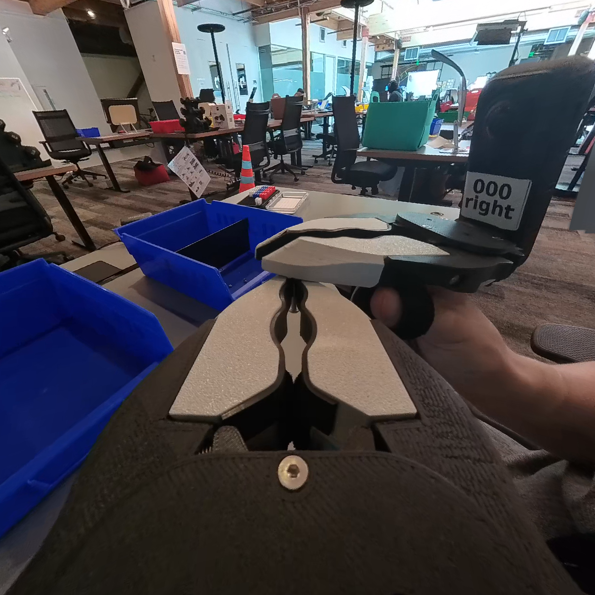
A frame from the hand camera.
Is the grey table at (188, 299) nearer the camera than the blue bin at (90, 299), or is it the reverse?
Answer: Should be the blue bin.
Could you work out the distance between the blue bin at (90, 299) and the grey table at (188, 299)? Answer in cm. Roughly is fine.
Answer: I get 14 cm.
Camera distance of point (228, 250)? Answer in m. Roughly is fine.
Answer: Depth: 0.53 m.
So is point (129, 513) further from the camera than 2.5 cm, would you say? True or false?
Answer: True.
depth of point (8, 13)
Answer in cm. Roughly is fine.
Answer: 428 cm.
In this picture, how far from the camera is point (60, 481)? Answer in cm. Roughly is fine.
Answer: That's 24 cm.
